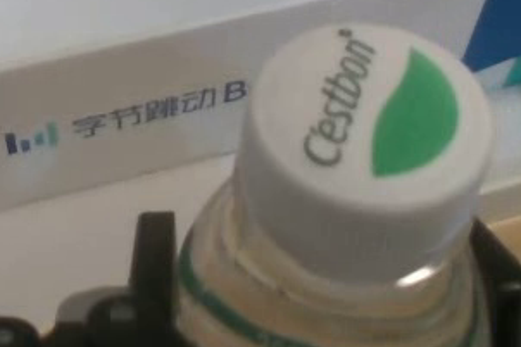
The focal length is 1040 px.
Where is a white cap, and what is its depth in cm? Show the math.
Location: (370, 128)
Edges: (334, 278), (393, 30)
Span in pixels = √((393 − 334)² + (278 − 30)²) = 255 px
Real span ≈ 3.7 cm
Depth = focal length × real span ÷ span in pixels = 1040 × 3.7 ÷ 255 = 15.1 cm
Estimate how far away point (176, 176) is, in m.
0.375
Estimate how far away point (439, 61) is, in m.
0.149
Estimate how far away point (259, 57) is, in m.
0.338
